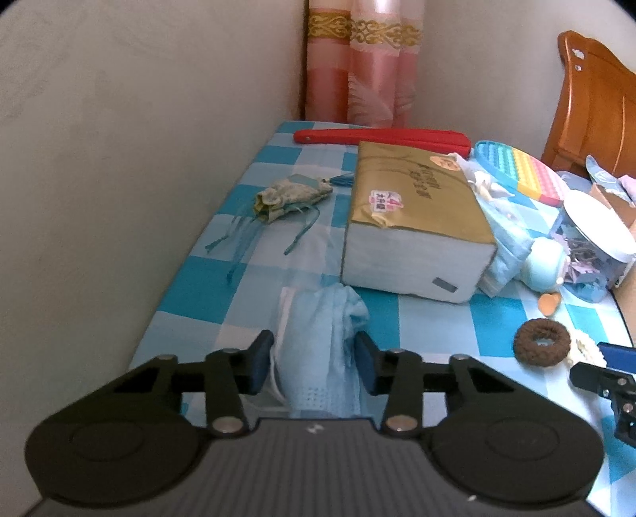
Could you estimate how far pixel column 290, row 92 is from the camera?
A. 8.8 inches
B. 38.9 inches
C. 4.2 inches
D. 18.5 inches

D

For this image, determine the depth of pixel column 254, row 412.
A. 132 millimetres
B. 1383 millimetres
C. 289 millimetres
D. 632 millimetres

A

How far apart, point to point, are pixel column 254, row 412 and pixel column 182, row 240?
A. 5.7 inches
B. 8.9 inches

A

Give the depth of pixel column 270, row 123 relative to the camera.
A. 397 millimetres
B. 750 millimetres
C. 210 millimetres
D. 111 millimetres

A

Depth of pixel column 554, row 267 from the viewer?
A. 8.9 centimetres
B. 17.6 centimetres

B

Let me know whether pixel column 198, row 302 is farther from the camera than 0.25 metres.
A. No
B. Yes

A

